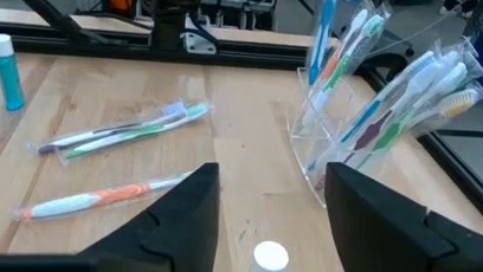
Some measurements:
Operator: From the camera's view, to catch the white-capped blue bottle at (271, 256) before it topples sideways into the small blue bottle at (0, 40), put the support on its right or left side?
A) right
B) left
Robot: B
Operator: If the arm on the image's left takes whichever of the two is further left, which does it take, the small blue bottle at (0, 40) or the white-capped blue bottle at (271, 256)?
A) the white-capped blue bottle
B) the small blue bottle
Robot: B
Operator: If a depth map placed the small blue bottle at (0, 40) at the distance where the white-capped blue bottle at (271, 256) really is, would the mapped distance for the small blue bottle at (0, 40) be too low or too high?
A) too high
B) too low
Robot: B
